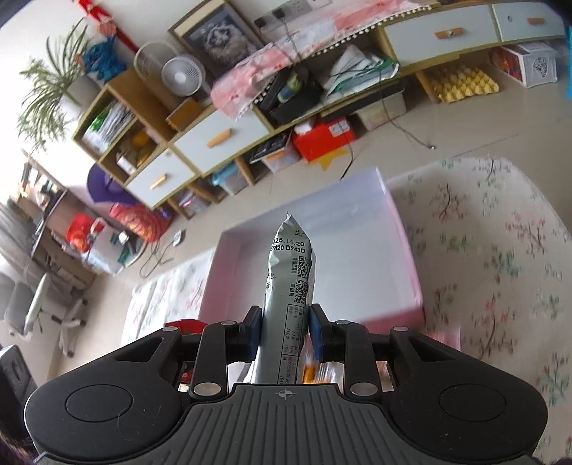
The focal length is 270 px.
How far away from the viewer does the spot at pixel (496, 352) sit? ~166 mm
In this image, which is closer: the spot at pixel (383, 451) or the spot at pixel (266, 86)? the spot at pixel (383, 451)
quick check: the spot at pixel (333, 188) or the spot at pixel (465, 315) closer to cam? the spot at pixel (465, 315)
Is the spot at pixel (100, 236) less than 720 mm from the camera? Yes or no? no
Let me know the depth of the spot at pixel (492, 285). ~198 mm
